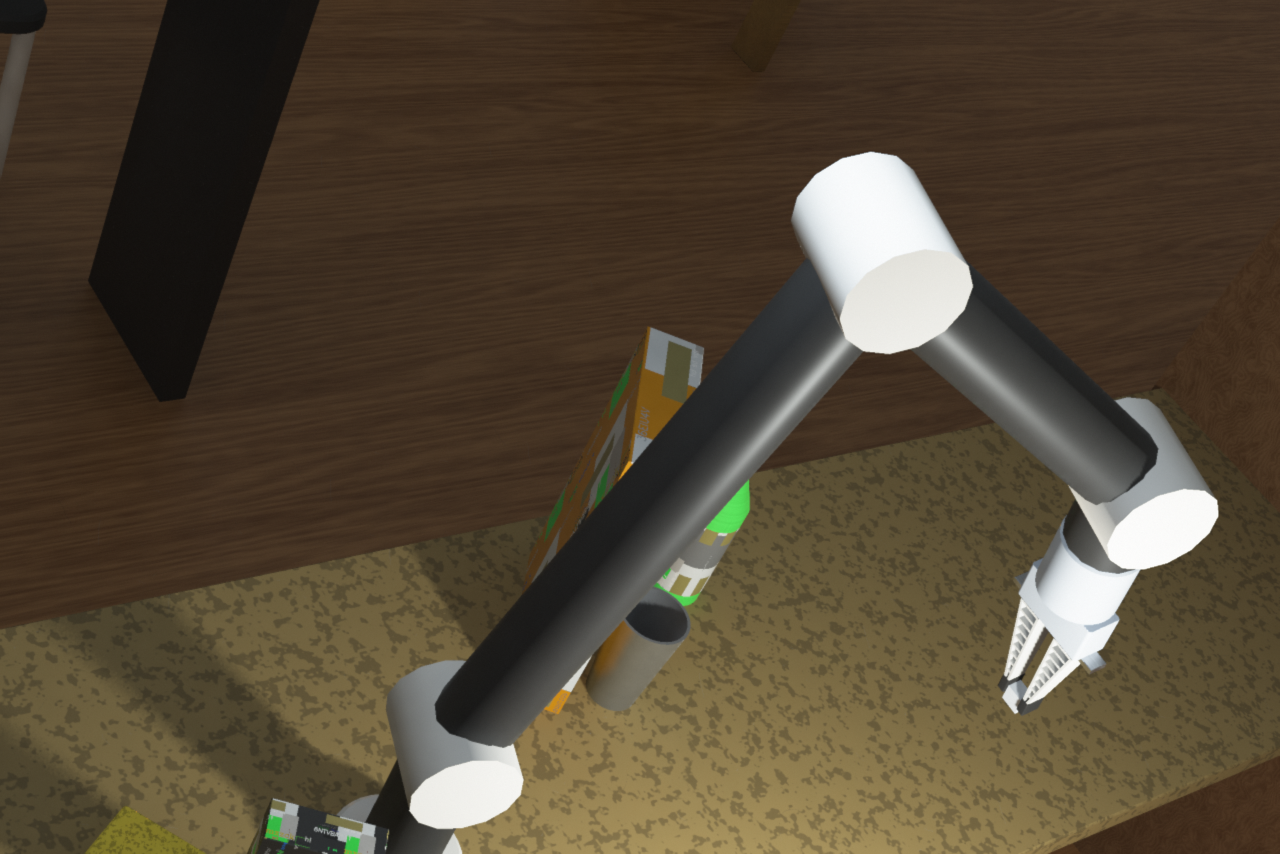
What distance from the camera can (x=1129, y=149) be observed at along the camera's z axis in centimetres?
475.3

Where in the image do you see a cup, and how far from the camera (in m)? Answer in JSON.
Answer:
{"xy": [637, 650], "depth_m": 1.861}

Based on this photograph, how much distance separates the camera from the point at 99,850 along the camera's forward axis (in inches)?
61.91

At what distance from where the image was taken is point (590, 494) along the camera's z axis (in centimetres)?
181.7

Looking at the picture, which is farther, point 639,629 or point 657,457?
point 639,629

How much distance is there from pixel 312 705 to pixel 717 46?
2.792 m

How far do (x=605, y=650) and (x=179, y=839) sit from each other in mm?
453

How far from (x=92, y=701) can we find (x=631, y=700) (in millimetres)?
502

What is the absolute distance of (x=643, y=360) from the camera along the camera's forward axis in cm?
180.5

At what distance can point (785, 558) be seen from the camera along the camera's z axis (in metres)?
2.187

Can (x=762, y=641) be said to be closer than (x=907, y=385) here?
Yes

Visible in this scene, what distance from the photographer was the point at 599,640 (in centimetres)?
148.3

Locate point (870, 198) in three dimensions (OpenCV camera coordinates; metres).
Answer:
(0.146, -0.145, 1.288)

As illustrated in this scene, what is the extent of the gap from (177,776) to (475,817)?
27.6 cm

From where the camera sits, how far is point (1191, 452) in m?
2.662

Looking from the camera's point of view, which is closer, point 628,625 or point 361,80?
point 628,625

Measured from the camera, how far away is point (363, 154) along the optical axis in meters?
3.546

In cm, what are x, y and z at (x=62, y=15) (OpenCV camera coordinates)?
(-99.4, -70.9, 349.8)
